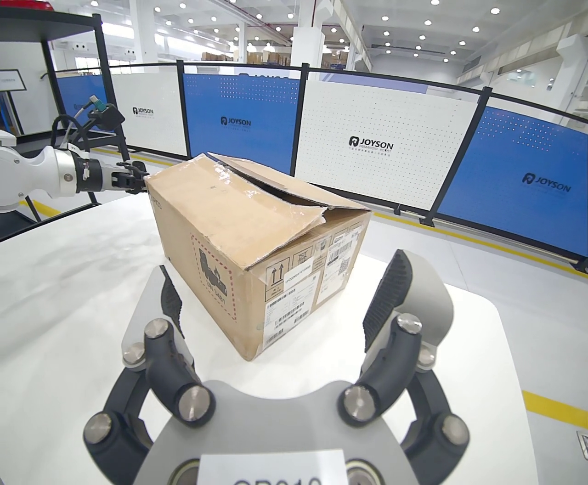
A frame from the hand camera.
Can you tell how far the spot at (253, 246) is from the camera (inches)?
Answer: About 9.1 inches.
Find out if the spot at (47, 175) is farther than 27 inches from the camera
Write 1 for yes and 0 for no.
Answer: 0
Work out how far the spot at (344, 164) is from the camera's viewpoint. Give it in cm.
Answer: Its depth is about 230.1 centimeters.
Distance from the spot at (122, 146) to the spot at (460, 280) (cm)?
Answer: Looks like 200.0 centimeters.
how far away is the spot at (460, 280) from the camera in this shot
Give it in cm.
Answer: 146.3 centimeters.
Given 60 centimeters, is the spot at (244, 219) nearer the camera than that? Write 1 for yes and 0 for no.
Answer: 1
